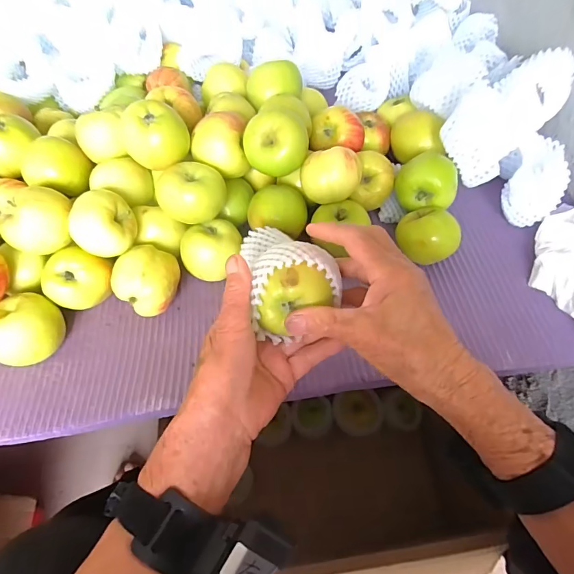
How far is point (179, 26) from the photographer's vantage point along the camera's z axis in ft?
1.868

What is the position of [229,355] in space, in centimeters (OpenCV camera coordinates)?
(-3.6, 4.3, 25.2)

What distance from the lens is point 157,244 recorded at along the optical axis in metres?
0.412

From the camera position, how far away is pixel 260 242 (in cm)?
35.3

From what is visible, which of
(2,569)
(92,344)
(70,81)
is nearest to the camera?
(2,569)

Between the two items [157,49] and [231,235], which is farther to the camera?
[157,49]

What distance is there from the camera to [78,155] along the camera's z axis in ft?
1.352

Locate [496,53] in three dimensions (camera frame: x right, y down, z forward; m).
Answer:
(0.279, -0.312, 0.534)

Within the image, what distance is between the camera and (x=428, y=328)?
0.248 m

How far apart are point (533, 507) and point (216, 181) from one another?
1.148 feet

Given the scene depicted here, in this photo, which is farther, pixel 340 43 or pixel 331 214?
pixel 340 43

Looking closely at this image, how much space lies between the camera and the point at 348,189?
0.398 metres

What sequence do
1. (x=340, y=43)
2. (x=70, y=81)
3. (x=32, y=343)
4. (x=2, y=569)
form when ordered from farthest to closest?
(x=340, y=43) > (x=70, y=81) > (x=32, y=343) > (x=2, y=569)

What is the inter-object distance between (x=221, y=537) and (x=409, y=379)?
0.148m

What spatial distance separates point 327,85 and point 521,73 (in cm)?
26.3

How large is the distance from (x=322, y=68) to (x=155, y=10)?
0.250 m

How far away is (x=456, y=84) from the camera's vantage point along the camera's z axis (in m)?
0.446

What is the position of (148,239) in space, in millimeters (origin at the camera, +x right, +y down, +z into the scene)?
(-142, -49, 410)

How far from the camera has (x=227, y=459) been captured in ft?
0.808

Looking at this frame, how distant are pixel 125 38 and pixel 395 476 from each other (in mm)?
839

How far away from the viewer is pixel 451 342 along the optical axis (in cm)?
24.9

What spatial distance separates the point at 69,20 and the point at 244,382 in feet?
1.903
